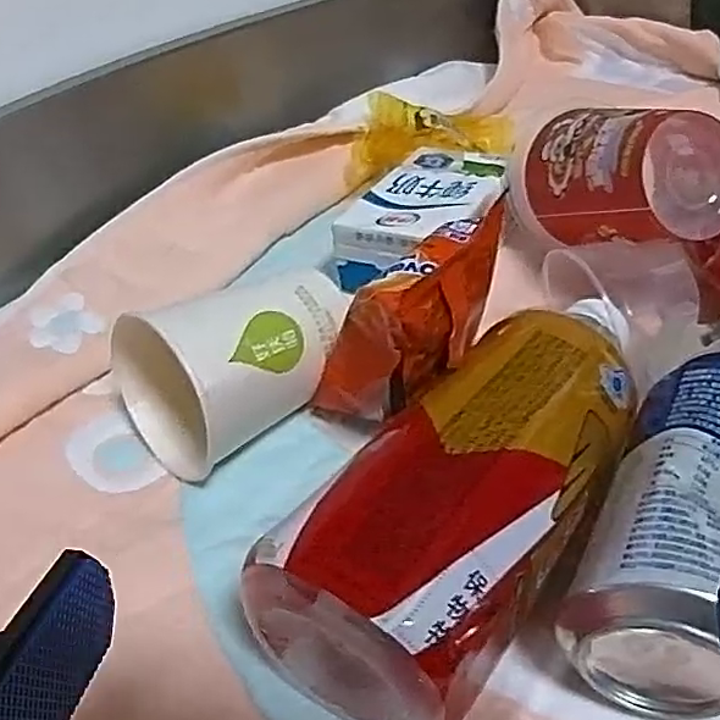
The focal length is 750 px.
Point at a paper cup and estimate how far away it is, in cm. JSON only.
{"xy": [227, 377], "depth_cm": 25.9}
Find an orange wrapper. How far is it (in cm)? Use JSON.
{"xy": [410, 341], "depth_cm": 24.4}
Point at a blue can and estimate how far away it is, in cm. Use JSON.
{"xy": [703, 524], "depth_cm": 18.2}
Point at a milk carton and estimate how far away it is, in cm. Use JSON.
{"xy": [422, 206], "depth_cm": 37.7}
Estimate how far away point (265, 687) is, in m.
0.214
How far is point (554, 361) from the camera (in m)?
0.238
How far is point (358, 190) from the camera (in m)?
0.489
